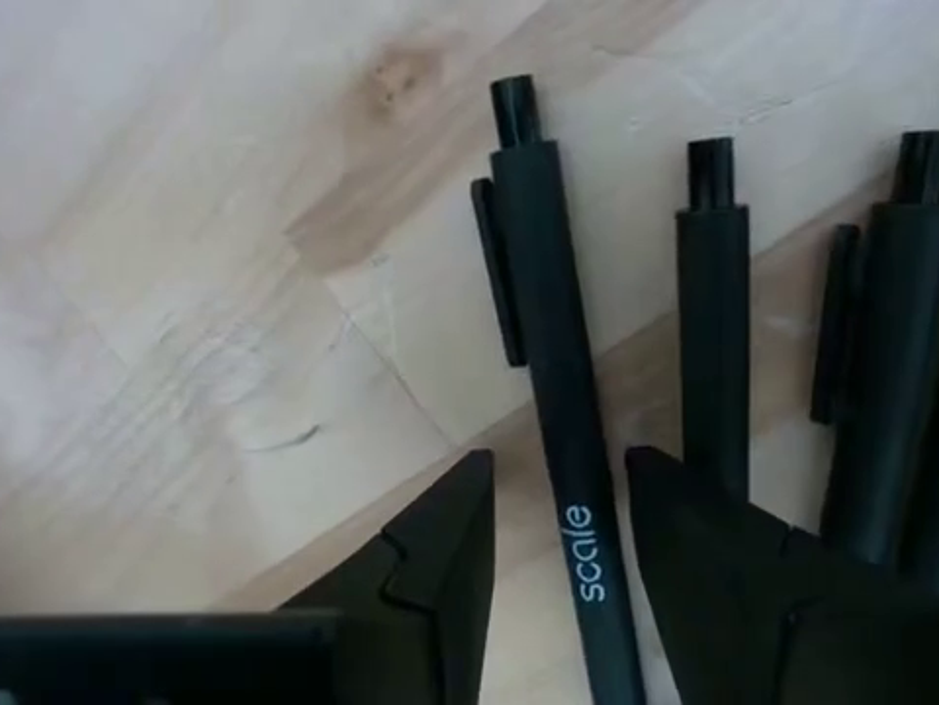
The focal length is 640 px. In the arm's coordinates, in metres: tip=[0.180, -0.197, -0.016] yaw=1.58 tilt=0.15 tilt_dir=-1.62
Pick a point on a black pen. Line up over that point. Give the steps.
Black pen: at (519, 198)
Where the gripper would land: (558, 470)
Offset right in the picture ≈ -0.006 m
Offset up in the picture ≈ 0.046 m
Picture right, in the arm's axes = (cos(yaw), sin(yaw)) = (cos(1.58), sin(1.58)) = (-0.009, 1.000)
Picture up, in the arm's axes = (-sin(yaw), cos(yaw)) = (-1.000, -0.009)
Move = offset right × picture right + offset up × picture up = -0.006 × (-0.009, 1.000) + 0.046 × (-1.000, -0.009) = (-0.046, -0.006) m
Target = tip + move = (0.180, -0.197) + (-0.046, -0.006) = (0.134, -0.203) m
Distance to move = √((-0.046)² + (-0.006)²) = 0.046 m
Lined up to begin with (within 0.02 m)? 0.046 ≥ 0.02, so no
